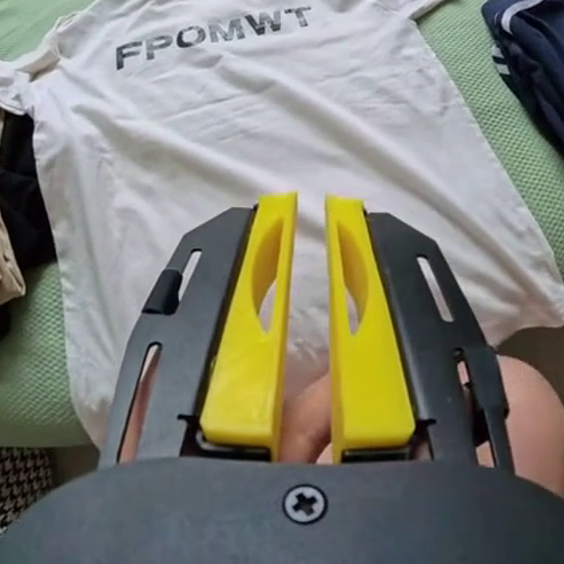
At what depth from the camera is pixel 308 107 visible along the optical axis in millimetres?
394

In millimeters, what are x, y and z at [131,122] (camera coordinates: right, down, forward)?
(-179, -180, 391)

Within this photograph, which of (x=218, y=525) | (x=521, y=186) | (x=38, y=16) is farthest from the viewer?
(x=38, y=16)

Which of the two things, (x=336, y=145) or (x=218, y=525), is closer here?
(x=218, y=525)

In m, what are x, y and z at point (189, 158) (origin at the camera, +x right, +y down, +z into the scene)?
(-0.104, -0.133, 0.389)

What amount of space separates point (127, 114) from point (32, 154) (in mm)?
128

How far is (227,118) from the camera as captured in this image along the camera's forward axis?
15.78 inches

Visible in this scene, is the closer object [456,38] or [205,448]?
[205,448]

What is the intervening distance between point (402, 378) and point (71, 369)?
394 mm

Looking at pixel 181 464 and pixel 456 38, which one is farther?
pixel 456 38

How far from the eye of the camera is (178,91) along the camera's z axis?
412 mm

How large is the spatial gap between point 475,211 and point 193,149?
31.3 centimetres

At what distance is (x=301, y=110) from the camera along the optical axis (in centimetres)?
39.5

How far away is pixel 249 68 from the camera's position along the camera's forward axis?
1.355 feet

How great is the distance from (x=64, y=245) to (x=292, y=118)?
0.293 m

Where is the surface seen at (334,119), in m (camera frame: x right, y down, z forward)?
(0.058, -0.179, 0.384)

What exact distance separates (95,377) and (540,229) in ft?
1.641

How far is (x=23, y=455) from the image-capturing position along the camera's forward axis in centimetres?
64.3

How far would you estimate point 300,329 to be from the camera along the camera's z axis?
348mm

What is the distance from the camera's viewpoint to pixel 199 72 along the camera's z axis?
1.365 ft

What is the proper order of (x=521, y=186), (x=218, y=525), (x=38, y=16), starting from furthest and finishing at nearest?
1. (x=38, y=16)
2. (x=521, y=186)
3. (x=218, y=525)

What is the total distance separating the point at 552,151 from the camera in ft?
1.165

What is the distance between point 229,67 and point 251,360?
444 millimetres
